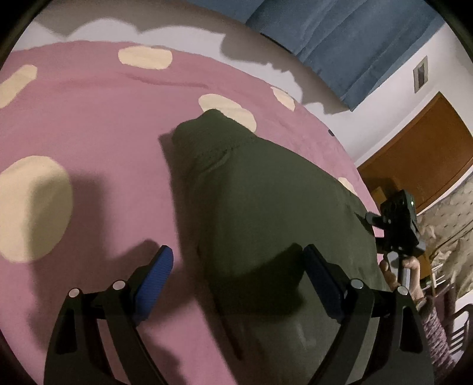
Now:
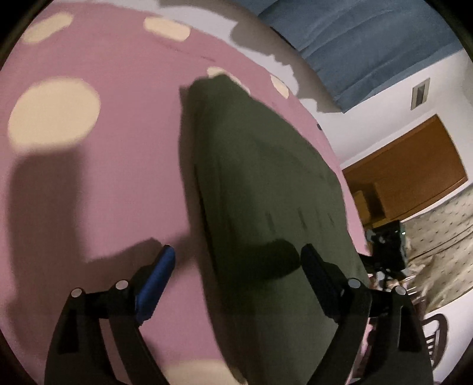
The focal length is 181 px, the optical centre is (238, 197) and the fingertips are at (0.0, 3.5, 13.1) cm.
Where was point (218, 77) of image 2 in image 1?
[206, 113]
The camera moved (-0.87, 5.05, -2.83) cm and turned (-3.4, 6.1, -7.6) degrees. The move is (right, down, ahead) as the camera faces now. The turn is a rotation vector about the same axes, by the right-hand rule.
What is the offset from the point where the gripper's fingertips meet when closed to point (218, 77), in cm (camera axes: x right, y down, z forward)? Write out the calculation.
Same point in image 1: (206, 113)
Lens distortion: too large to triangulate
Depth by eye ≈ 17.3 cm
Right of the camera ≈ -2.3 cm
Down from the camera ≈ -13.8 cm
Offset = (right, down, depth) − fingertips = (-2.3, -13.8, 17.3) − (0.0, 3.5, 13.1) = (-2.3, -17.3, 4.2) cm
Would the fingertips close on that exact spot? no
